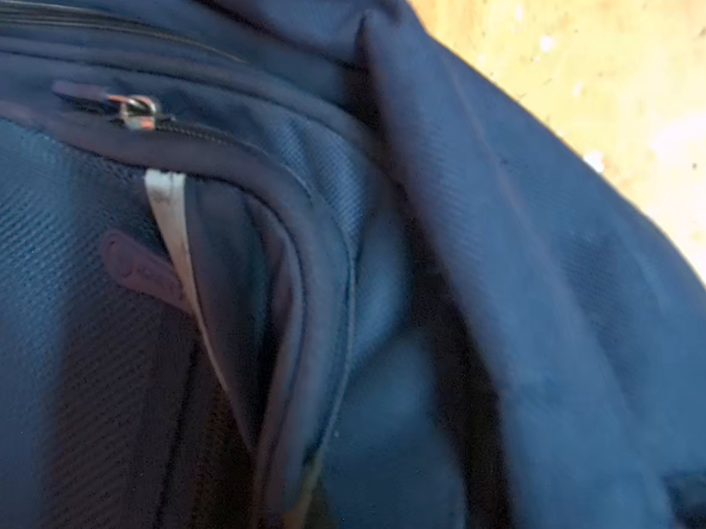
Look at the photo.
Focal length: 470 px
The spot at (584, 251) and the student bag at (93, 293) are 112mm apart.
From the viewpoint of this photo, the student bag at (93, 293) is 109mm away.
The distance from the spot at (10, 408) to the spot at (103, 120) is 75mm.
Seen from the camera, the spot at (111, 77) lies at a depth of 114mm.
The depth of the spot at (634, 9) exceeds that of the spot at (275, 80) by 24mm.
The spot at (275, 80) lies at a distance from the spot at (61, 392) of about 90mm.
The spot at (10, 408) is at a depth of 117mm.
